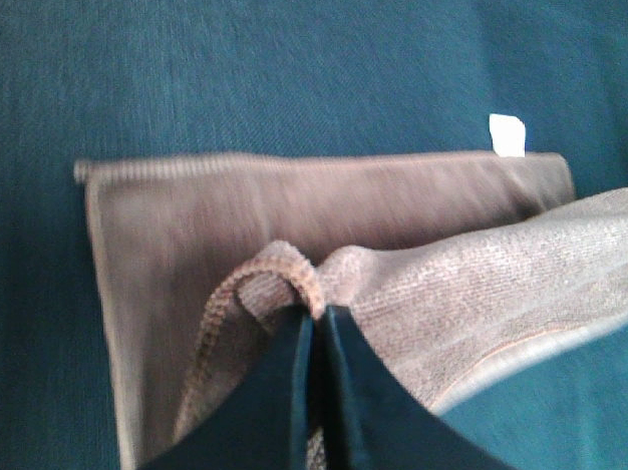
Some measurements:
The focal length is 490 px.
(1) I need to know which of the white tag at (508, 132) and pixel (325, 184) is farther from the camera.
Solution: My answer is the white tag at (508, 132).
(2) Tell me if the towel at (296, 223) is beyond 30cm from the camera.
Solution: no
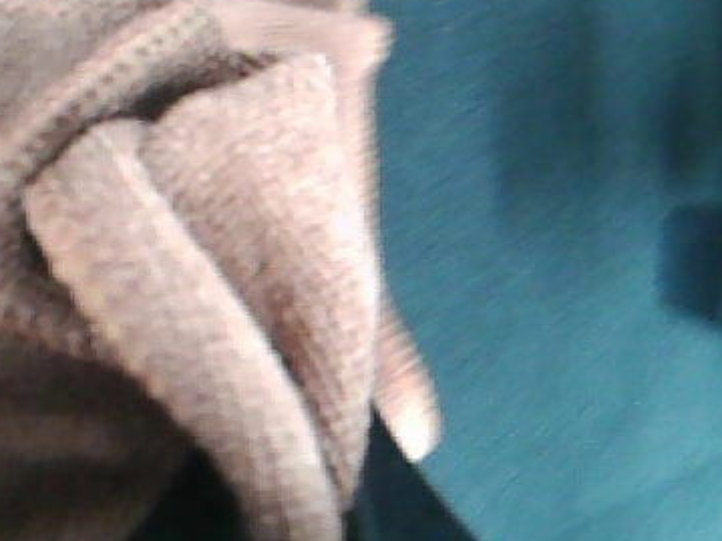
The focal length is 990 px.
(3) I need to know which of pixel (369, 419) and pixel (582, 465) is farther from the camera.
Solution: My answer is pixel (582, 465).
(4) Tell me if pixel (513, 505) is beyond 60cm from the camera.
Solution: no
